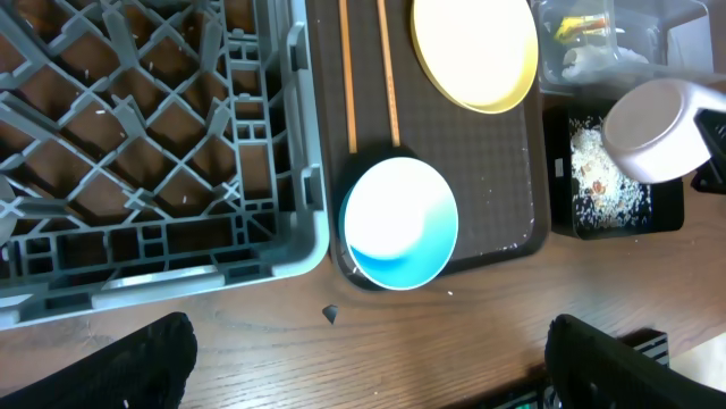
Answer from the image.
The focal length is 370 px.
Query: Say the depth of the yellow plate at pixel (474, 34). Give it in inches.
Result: 17.1
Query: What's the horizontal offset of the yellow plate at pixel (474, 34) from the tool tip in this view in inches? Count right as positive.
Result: 5.1
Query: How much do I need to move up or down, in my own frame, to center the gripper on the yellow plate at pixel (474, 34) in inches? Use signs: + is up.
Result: 2.4
